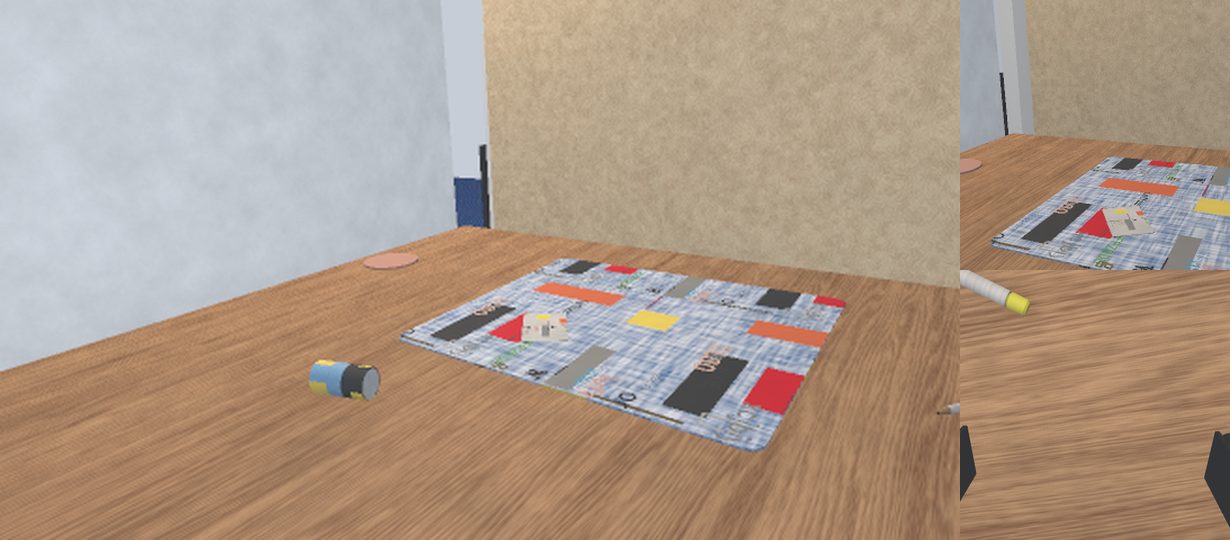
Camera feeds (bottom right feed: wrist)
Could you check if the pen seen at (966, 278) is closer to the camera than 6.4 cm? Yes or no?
No
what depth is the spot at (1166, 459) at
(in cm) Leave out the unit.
16.5
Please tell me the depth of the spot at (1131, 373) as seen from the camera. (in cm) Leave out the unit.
14.3
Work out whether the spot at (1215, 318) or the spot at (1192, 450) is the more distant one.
spot at (1192, 450)
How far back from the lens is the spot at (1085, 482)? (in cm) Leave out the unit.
17.3
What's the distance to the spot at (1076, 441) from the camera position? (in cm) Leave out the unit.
16.1
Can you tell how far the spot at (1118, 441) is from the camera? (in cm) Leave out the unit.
16.0
